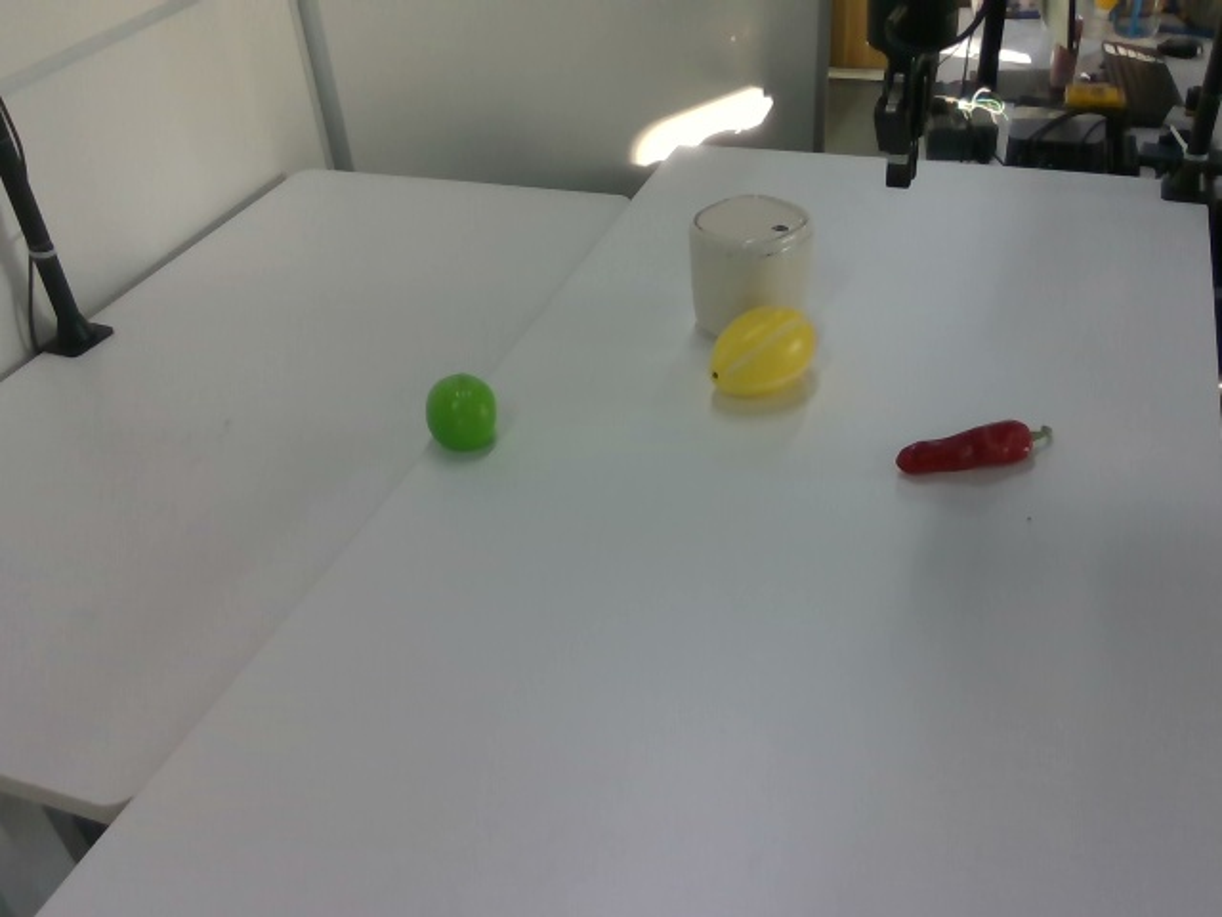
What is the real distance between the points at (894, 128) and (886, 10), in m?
0.095
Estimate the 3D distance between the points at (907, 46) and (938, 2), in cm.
4.0
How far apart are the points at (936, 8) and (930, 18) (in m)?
0.008
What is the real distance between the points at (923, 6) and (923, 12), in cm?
0.5
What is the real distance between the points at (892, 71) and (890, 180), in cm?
10.8
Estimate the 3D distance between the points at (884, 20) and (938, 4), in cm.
4.3
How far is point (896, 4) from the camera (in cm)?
93.4
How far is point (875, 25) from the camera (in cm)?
95.7
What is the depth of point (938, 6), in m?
0.929
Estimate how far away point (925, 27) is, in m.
0.938
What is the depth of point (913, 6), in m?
0.928
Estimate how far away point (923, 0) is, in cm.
92.8
